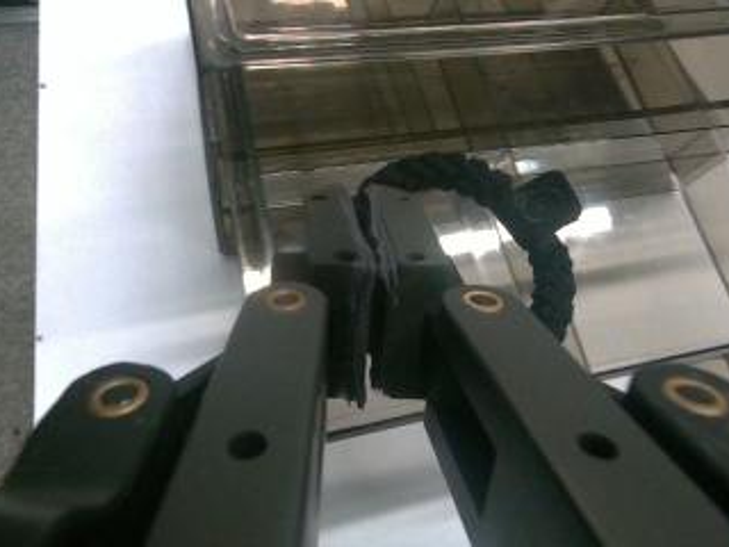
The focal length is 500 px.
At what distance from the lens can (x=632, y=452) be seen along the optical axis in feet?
0.18

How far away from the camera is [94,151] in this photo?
21.5cm

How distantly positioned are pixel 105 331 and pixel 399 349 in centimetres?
14.5

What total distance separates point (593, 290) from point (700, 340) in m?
0.05

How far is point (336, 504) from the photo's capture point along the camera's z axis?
178mm

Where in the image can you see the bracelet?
(536, 215)

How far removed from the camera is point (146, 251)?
20.1 centimetres

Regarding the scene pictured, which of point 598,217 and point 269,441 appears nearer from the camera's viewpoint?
point 269,441

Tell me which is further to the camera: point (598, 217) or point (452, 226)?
point (598, 217)

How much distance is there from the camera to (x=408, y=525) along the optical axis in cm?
18.0

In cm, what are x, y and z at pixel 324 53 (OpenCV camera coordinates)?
(-1.1, -5.8, 12.9)

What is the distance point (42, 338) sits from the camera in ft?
0.58

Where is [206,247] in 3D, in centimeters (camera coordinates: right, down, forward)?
(-6.8, -1.1, 20.7)

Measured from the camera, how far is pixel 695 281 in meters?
0.25

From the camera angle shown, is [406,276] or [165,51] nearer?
[406,276]

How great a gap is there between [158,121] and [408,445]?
0.18 metres

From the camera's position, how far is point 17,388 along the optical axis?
31.84 inches

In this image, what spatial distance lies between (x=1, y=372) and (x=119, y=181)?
0.83m
